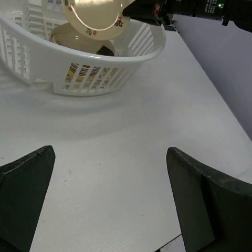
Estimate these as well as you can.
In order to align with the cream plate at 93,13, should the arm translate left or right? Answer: Left, no doubt.
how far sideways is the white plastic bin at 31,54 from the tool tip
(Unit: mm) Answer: 148 mm to the left, approximately.
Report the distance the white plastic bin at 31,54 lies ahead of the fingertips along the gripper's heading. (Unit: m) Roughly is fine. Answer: 0.25 m forward.
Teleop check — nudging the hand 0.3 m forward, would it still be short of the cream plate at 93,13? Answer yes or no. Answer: yes
